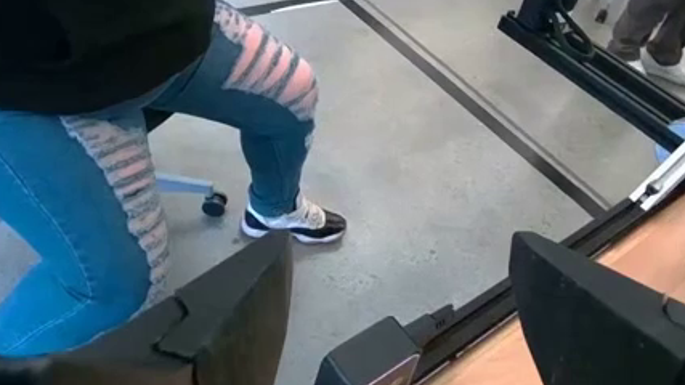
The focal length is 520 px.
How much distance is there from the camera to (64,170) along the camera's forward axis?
0.57 metres

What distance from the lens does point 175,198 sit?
1469 mm

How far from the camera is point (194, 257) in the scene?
1.35 meters

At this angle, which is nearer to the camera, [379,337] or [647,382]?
[647,382]

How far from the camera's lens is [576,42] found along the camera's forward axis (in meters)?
0.59

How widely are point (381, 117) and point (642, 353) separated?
71.63 inches

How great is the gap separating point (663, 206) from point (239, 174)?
4.110 ft

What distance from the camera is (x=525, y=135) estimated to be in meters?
1.91

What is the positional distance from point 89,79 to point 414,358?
0.42 metres

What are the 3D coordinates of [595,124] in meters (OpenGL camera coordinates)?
(1.010, 0.272, -2.033)

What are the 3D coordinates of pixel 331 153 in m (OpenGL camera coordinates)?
(-0.036, 0.129, -1.693)

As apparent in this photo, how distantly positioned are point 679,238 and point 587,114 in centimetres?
181.2

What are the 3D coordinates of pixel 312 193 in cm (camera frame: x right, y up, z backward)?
(-9.0, -0.1, -155.9)

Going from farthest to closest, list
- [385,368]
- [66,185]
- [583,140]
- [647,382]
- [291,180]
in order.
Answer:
[583,140] → [291,180] → [66,185] → [385,368] → [647,382]

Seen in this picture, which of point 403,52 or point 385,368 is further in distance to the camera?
point 403,52

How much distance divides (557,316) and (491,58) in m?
2.35

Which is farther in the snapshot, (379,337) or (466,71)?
(466,71)

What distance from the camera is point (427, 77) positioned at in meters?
2.08

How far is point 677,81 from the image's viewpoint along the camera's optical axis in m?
2.30

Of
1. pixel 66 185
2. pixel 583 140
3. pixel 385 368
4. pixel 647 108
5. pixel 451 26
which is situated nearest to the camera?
pixel 385 368

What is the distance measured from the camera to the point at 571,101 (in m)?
2.12

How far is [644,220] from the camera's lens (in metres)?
0.45

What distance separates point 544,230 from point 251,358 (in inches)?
64.79
